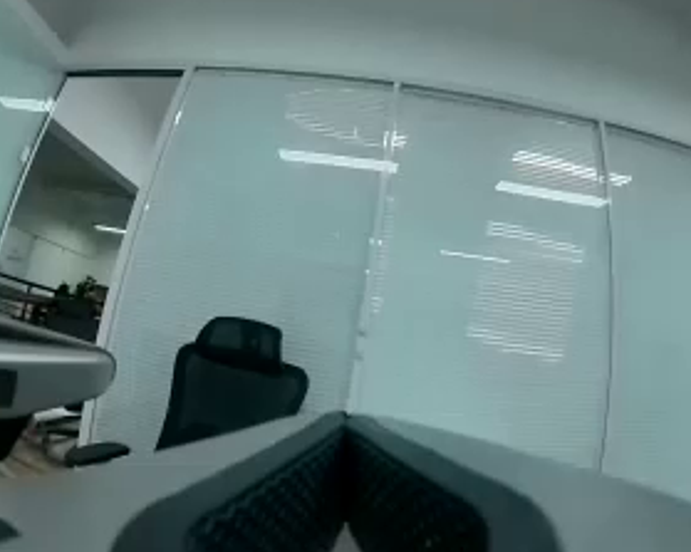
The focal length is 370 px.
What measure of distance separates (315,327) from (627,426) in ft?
4.727

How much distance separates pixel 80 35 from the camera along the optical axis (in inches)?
73.73

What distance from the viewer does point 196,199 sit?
164.0 cm

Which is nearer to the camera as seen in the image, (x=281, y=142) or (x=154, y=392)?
(x=154, y=392)

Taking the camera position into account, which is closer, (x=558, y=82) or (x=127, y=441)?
(x=127, y=441)

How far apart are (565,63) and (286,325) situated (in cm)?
210.5

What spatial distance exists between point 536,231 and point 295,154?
1165 millimetres

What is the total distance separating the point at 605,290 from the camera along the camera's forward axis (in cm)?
149.5

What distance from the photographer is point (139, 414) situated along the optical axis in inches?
57.54

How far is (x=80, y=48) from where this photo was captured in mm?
1849

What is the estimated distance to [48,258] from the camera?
527.7 cm

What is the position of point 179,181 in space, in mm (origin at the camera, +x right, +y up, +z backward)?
(-788, 433, -1659)

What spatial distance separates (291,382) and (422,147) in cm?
118.5

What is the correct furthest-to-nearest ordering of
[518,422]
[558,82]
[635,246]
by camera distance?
[558,82], [635,246], [518,422]

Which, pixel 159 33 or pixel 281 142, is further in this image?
pixel 159 33

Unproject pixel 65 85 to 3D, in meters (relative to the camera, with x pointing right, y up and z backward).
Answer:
(-1.714, 1.105, -1.803)

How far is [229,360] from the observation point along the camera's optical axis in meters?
1.357

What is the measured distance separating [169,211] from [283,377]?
0.927 meters

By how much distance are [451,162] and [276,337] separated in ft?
3.630

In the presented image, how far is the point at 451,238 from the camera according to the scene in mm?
1576

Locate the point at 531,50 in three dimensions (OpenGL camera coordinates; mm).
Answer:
(1070, 1287, -1778)

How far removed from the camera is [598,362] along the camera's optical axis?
143.3cm

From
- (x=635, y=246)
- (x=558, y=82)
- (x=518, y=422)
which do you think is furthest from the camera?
(x=558, y=82)
